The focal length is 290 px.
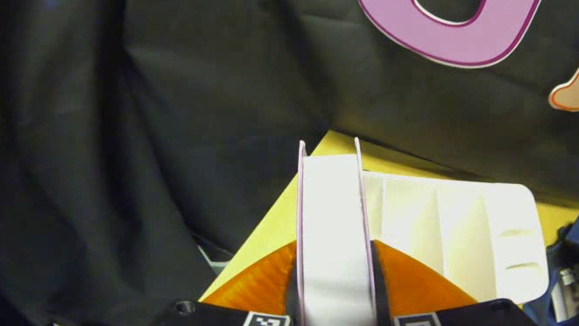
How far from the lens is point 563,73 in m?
0.257

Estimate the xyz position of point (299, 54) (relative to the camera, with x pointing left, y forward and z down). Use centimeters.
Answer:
(-1.3, 50.3, -23.5)

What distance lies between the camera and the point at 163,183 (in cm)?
58.8

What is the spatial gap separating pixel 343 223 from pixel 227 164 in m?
0.542

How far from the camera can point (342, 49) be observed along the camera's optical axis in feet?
1.489

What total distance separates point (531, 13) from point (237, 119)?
55.5 cm

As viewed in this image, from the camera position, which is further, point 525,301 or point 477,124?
point 477,124

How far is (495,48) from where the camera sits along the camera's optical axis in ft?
0.882

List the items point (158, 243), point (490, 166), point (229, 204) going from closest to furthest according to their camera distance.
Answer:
point (490, 166) → point (158, 243) → point (229, 204)

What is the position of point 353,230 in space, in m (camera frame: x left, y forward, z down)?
(-0.028, 0.125, 0.036)

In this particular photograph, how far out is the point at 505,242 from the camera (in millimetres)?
298

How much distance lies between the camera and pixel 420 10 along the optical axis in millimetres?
317

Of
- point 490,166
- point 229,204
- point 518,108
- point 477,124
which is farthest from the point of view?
point 229,204

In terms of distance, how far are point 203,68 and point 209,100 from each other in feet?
0.241

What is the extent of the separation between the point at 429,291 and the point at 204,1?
493 millimetres

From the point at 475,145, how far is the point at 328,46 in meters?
0.374

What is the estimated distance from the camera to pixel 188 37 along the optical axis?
412mm

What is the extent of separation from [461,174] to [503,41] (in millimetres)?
441

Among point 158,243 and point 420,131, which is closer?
point 420,131

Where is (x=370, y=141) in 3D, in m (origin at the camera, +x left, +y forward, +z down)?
(-0.192, 0.649, -0.056)

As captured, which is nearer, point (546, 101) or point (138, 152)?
point (546, 101)

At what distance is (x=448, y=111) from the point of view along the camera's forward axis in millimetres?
446

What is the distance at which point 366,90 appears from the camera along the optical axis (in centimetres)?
51.0
